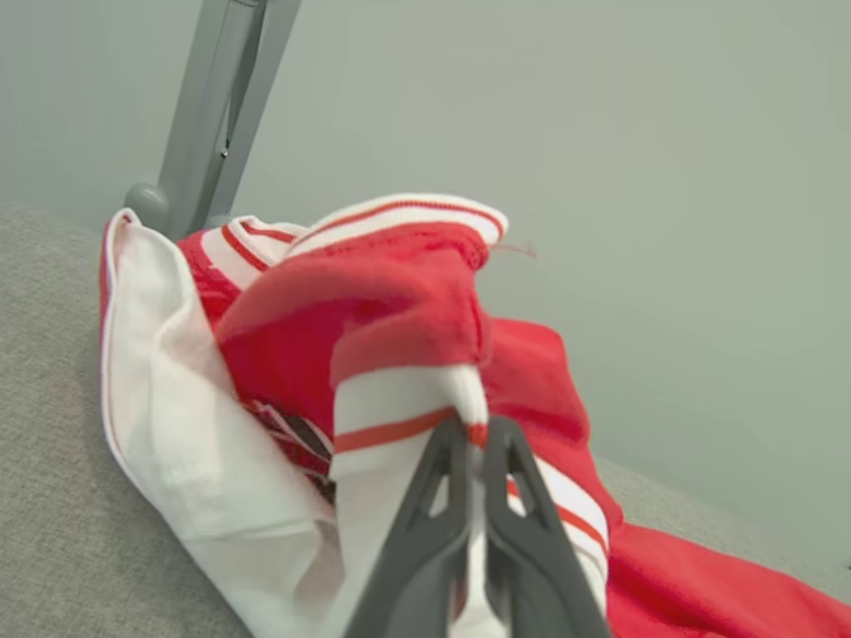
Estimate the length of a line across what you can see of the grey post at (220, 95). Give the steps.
Real size ≈ 6.3 cm
Edge pixels: (183, 81), (262, 111)
Size in the image = √((262 − 183)² + (111 − 81)²) = 85 px
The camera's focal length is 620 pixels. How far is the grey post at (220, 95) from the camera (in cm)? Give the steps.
Depth = focal length × real size ÷ size in the image = 620 × 6.3 ÷ 85 = 46.0 cm
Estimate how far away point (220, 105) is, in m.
0.496
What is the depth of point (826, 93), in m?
0.485
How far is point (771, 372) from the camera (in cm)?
64.9
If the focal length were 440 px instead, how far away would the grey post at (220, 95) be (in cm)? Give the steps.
Depth = focal length × real size ÷ size in the image = 440 × 6.3 ÷ 85 = 32.6 cm
